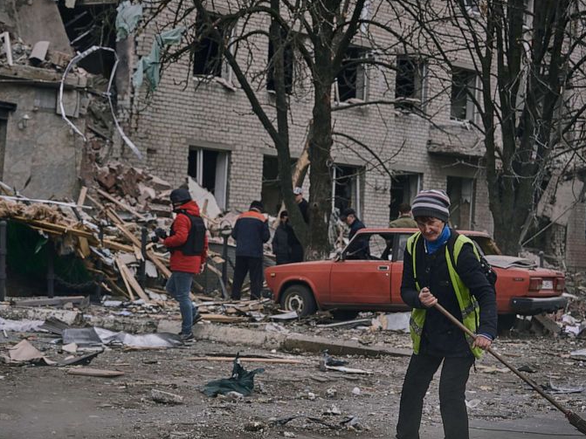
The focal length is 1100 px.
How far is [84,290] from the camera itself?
18.7 metres

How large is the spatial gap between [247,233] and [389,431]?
10497 millimetres

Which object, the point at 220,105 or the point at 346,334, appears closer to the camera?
the point at 346,334

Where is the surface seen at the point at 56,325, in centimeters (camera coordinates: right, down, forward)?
(-293, 132, 1350)

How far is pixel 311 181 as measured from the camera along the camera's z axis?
60.6 ft

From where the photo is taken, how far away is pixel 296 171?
2358 centimetres

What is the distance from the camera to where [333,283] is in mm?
16491

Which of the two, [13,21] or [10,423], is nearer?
[10,423]

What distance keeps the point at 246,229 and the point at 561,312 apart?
5.34 m

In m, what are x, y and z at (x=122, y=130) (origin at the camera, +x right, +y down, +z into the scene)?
(-3.87, -2.02, 24.89)

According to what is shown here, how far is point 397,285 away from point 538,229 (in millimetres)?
18588

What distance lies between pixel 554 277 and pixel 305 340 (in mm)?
4470

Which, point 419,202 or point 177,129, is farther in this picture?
point 177,129

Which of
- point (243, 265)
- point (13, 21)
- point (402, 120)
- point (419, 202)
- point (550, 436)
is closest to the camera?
point (419, 202)

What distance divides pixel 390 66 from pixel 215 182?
9.81 m

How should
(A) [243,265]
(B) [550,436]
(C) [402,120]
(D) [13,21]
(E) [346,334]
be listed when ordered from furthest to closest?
1. (C) [402,120]
2. (D) [13,21]
3. (A) [243,265]
4. (E) [346,334]
5. (B) [550,436]

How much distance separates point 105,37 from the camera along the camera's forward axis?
996 inches

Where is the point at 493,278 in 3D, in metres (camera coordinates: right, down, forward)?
(1.18, 0.35, 6.49)

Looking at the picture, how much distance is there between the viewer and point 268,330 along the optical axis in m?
14.5

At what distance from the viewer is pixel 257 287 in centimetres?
1906

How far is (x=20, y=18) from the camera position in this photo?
24.4 m

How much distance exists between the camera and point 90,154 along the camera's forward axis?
23719 mm

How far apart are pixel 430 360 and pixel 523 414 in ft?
10.4
